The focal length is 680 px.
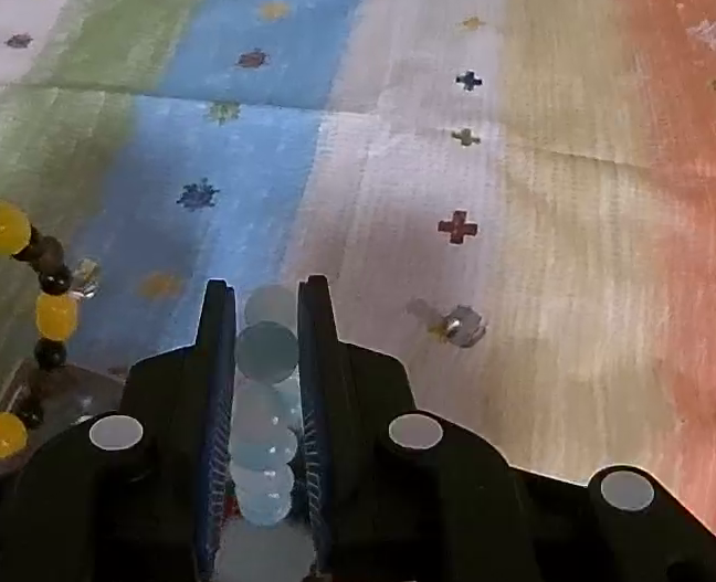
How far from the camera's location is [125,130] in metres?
0.39

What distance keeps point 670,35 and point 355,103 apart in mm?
244

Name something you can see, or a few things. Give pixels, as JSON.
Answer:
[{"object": "pale blue bead bracelet", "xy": [263, 414]}]

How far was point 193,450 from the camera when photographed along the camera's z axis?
0.267ft

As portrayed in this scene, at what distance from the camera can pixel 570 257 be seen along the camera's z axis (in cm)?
34.3

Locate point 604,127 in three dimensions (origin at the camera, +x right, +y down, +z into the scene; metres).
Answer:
(0.152, -0.093, 0.388)

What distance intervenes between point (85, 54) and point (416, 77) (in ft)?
0.76

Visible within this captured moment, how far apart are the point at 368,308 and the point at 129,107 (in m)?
0.20

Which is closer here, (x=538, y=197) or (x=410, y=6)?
(x=538, y=197)

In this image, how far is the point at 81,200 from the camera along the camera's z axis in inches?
14.40

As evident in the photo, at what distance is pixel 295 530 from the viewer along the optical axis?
275 mm

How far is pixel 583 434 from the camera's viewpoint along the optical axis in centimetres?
29.6

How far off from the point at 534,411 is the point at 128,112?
29.6 cm

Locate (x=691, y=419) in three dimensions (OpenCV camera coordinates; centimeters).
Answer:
(15.9, 6.8, 29.7)

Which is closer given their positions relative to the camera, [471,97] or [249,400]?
[249,400]

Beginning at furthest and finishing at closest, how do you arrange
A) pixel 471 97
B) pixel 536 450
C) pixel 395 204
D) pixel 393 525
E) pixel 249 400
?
pixel 471 97
pixel 395 204
pixel 536 450
pixel 249 400
pixel 393 525

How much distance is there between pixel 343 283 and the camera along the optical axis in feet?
1.11

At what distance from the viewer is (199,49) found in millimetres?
432
